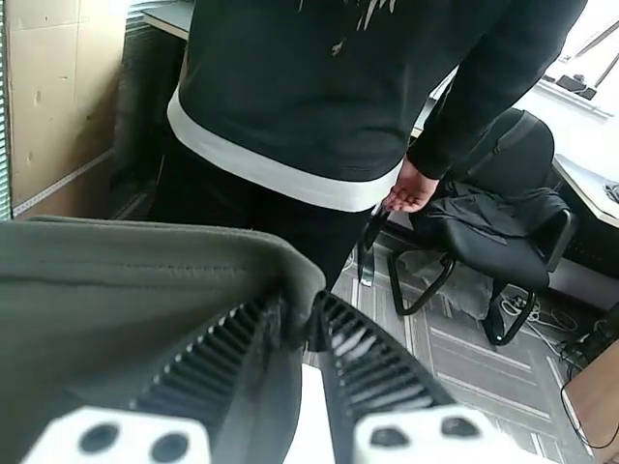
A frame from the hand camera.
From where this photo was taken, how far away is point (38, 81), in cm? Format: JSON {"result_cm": 113}
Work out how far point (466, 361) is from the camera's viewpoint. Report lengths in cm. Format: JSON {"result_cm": 166}
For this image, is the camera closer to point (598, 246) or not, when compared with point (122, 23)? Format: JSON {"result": false}
